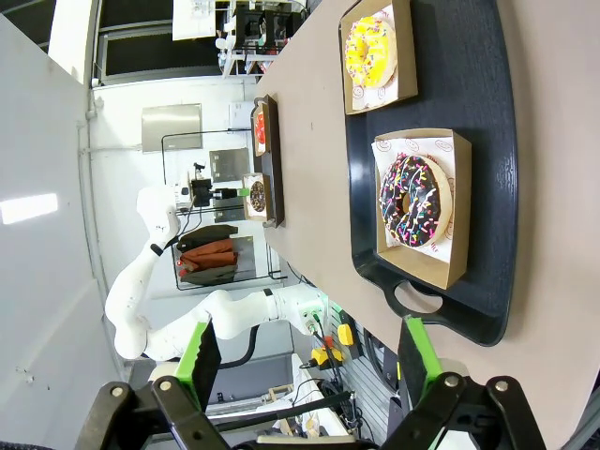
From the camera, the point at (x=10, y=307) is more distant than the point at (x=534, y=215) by 1.5 m.
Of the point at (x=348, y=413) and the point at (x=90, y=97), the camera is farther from the point at (x=90, y=97).
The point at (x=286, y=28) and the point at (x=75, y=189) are 2.8 m apart.
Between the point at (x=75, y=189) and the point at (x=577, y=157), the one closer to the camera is the point at (x=577, y=157).
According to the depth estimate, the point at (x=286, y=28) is 2.8 m from the camera.
